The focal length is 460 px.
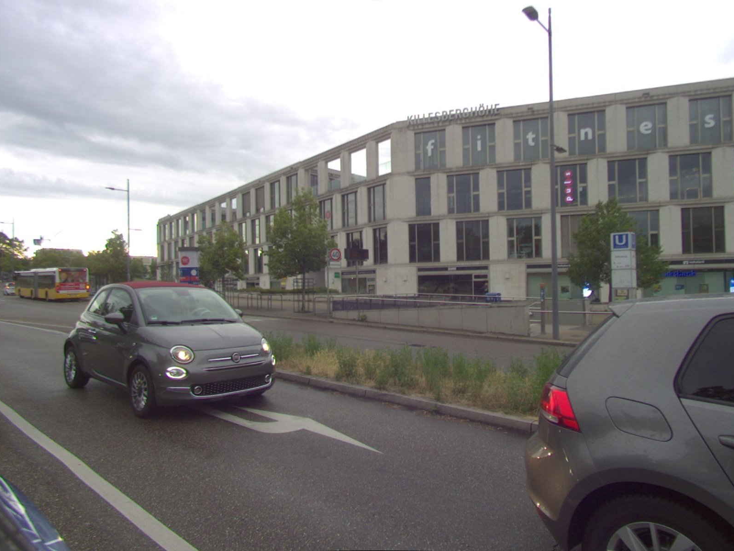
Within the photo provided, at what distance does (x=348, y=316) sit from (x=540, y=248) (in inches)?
892

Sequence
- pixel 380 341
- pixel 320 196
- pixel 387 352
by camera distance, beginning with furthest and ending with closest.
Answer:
pixel 320 196, pixel 380 341, pixel 387 352

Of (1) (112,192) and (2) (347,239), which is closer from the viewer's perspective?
(1) (112,192)

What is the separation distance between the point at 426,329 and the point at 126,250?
107 ft

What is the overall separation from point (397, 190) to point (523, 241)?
13051 mm

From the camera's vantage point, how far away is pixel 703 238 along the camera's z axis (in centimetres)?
3302

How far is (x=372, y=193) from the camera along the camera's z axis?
43.4 m

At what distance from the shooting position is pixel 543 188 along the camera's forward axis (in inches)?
1441

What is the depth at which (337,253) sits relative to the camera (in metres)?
21.5

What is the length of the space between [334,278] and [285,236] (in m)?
22.4

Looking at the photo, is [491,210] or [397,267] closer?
[491,210]

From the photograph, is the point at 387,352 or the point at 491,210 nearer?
the point at 387,352

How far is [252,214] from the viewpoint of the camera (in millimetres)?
62792

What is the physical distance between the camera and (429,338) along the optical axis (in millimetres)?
15118

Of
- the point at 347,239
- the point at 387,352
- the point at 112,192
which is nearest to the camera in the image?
the point at 387,352

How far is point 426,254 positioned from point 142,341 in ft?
128

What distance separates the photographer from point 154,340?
513cm

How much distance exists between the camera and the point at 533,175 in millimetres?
36931

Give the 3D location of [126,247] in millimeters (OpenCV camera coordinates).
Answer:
(-20595, -2374, 39938)

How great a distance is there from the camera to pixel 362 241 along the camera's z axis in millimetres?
44820

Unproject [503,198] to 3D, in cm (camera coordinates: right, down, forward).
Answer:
(1141, -624, 3786)

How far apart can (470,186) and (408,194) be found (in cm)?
544

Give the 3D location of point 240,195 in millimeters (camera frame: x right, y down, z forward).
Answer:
(-18039, -11048, 65906)
